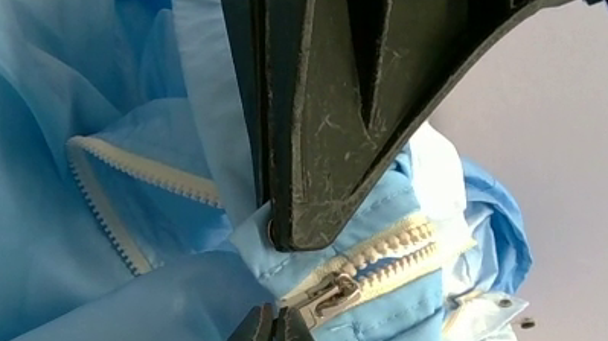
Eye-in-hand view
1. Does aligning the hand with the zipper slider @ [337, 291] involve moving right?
yes
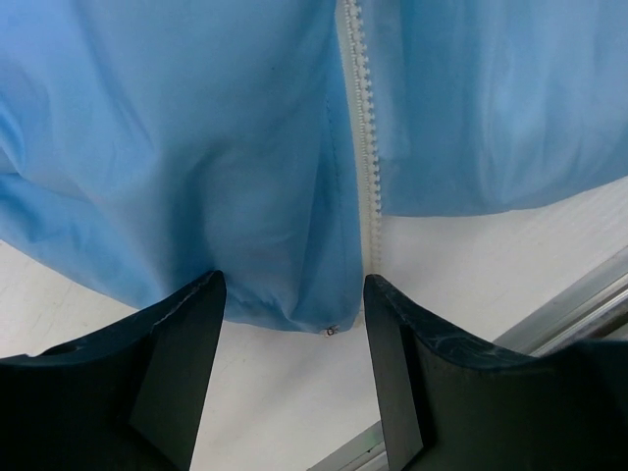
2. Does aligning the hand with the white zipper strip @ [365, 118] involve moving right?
yes
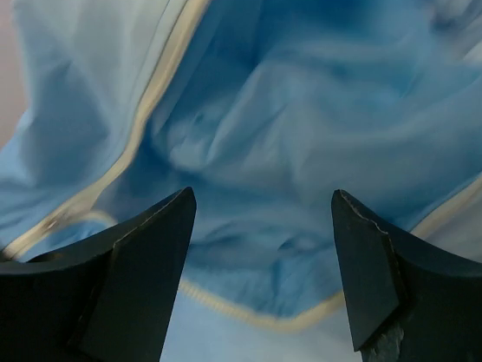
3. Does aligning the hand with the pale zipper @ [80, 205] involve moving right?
no
